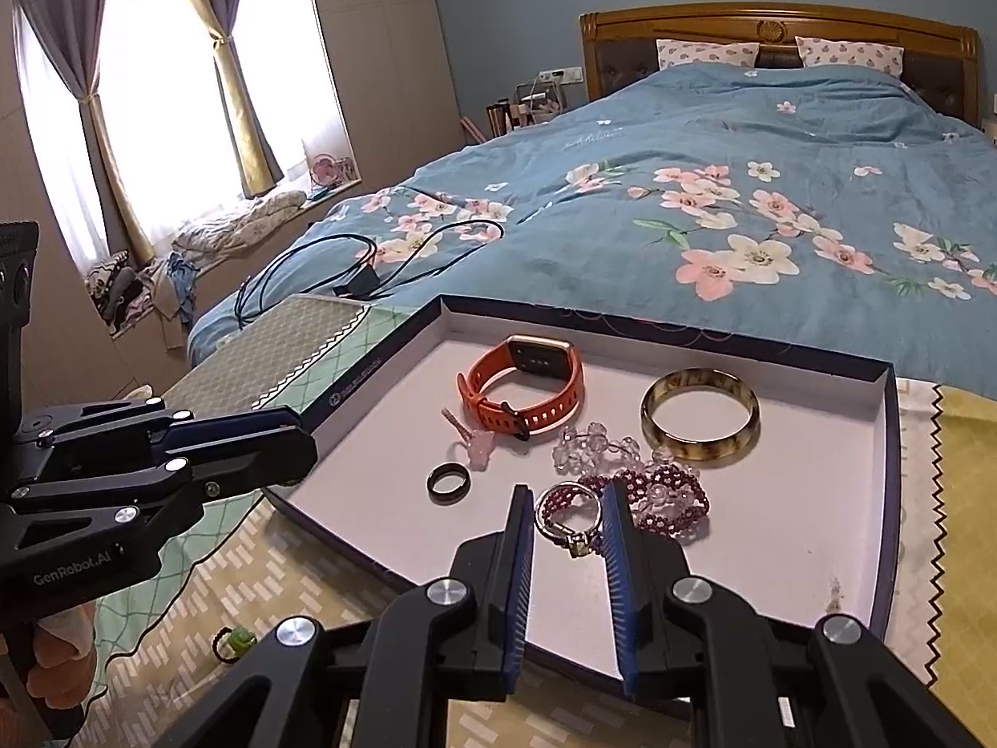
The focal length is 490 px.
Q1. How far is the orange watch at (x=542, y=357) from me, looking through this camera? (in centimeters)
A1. About 29 cm

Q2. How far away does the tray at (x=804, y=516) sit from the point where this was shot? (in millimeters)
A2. About 193 mm

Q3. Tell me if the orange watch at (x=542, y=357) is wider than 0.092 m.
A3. No

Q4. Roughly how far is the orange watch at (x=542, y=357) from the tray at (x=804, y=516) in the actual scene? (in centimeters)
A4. About 17 cm

